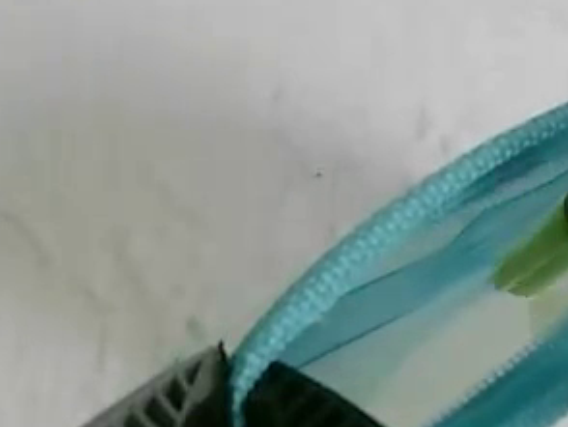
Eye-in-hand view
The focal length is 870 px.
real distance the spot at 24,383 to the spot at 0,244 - 5 cm.
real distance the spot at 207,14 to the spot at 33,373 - 15 cm.
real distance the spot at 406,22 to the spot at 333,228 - 9 cm.
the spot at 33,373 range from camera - 31 cm.
